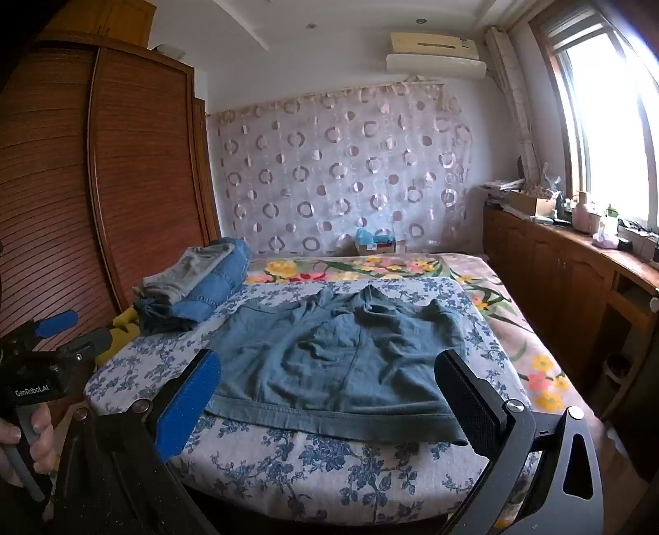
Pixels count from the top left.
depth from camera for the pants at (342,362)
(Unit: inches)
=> 9.6 inches, roughly.
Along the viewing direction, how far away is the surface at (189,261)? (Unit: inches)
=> Estimated at 19.5 inches.
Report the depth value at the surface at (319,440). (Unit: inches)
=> It's 6.8 inches away.
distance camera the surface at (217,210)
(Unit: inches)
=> I'd estimate 91.2 inches.
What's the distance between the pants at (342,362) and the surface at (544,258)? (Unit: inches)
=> Roughly 62.4 inches in a straight line.
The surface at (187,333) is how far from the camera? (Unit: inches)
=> Its depth is about 13.7 inches.
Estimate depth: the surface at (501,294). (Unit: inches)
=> Roughly 34.6 inches from the viewpoint.
